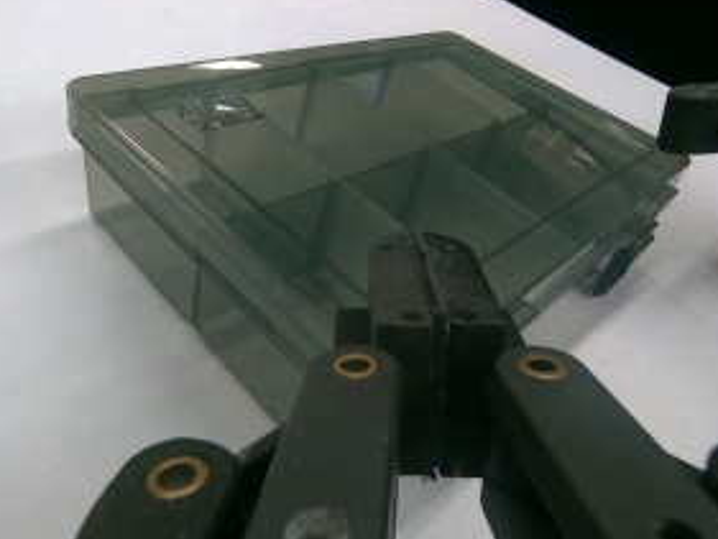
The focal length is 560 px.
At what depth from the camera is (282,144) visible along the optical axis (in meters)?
0.174

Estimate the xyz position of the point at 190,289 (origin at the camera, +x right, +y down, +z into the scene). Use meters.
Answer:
(-0.047, 0.006, 0.155)

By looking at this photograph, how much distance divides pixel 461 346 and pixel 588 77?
1.425 ft

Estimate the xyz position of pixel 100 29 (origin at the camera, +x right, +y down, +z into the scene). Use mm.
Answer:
(-135, -125, 288)

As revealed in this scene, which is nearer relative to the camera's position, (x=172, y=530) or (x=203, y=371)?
(x=172, y=530)

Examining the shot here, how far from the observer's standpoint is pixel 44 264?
167mm

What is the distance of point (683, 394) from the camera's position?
20.0 cm

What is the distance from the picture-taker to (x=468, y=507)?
0.145 metres

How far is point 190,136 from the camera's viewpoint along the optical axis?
6.46 inches

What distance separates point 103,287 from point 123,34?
18.5cm

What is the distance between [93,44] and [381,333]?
264 millimetres

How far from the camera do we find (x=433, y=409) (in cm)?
8.1

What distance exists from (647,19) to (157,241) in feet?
3.261

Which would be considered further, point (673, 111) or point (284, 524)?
point (673, 111)

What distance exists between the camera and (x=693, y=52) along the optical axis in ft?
2.845

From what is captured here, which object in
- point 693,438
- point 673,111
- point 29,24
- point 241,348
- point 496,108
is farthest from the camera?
point 29,24

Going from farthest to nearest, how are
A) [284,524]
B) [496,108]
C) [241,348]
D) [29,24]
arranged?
[29,24], [496,108], [241,348], [284,524]

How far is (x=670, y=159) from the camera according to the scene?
231 millimetres

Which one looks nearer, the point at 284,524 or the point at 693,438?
the point at 284,524

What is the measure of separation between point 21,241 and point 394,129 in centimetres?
13.0

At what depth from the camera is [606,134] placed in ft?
0.784

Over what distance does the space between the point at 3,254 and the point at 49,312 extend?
0.028 metres

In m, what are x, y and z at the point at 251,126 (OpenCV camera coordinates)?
(-0.035, -0.046, 0.179)
